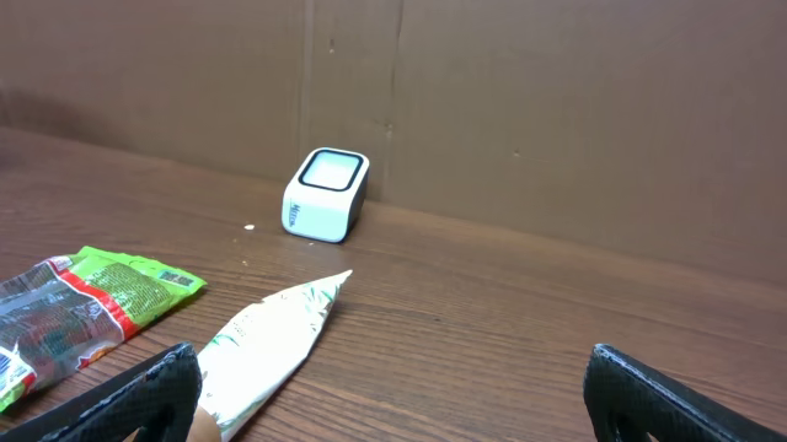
Which direction, left or right, should a viewer glance to move from the green packet at [78, 305] over to the white tube in this picture? Answer: Right.
Camera's-eye view: which sideways move, left or right, would risk hitting the white tube? Answer: Left.
